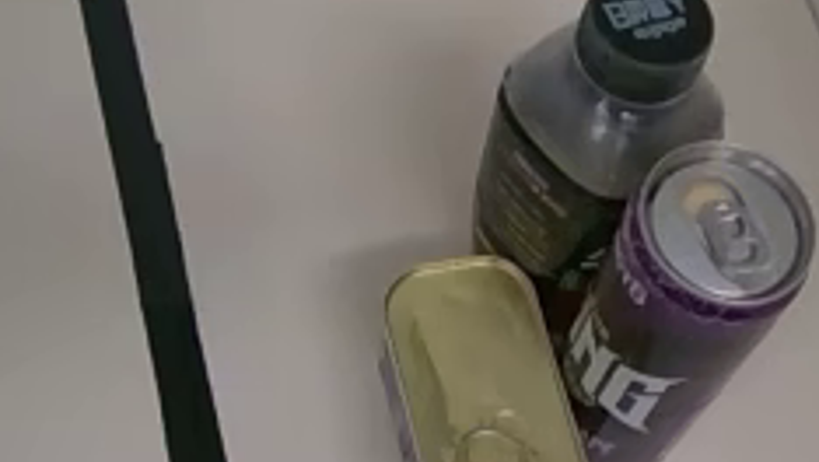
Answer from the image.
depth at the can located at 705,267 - 39.8 cm.
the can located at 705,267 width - 5.1 cm.
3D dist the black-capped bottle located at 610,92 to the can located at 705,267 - 6.5 cm.
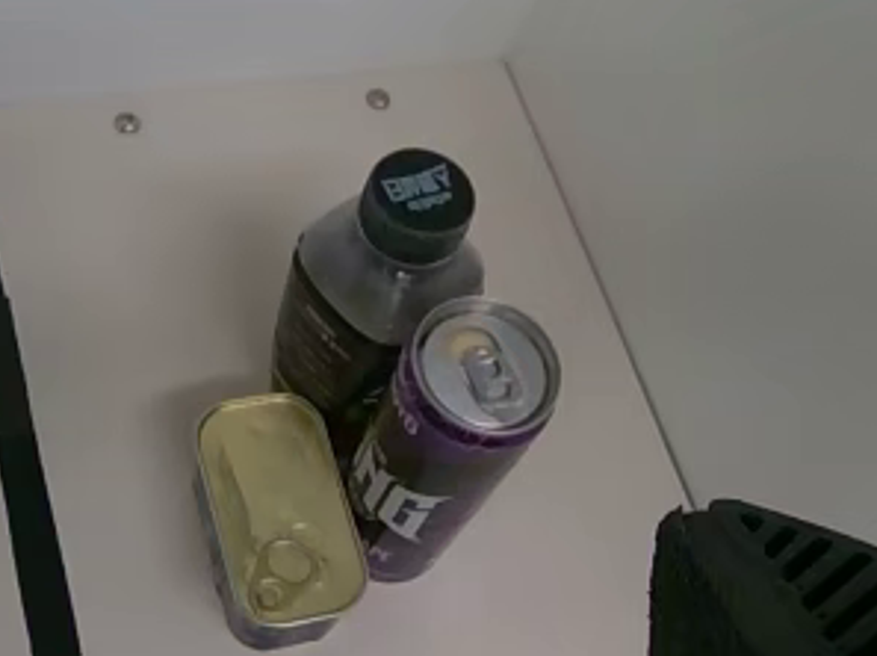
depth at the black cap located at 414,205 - 40.9 cm.
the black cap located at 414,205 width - 3.9 cm.
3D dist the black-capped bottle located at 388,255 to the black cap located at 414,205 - 2.1 cm.
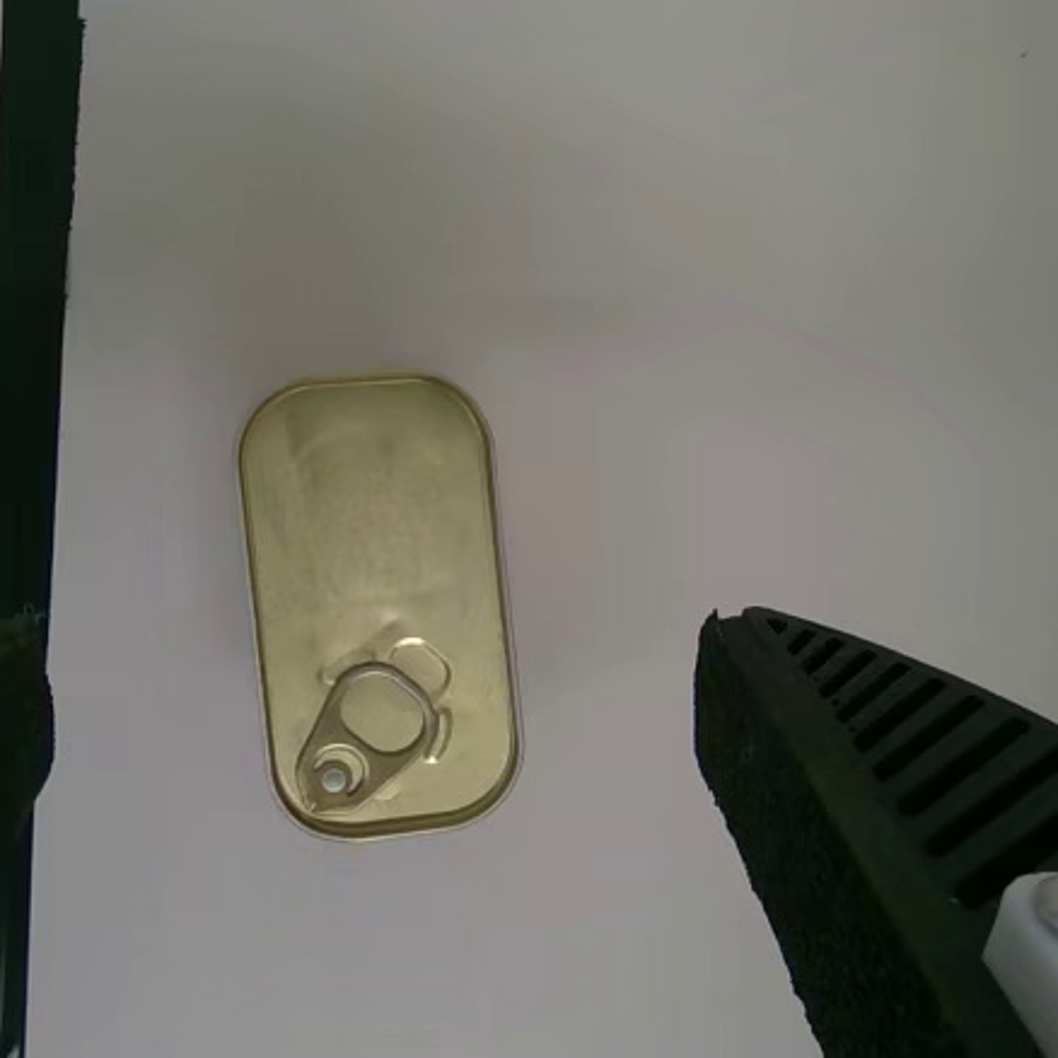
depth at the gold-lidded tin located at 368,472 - 20.6 cm.
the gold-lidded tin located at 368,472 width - 5.4 cm.
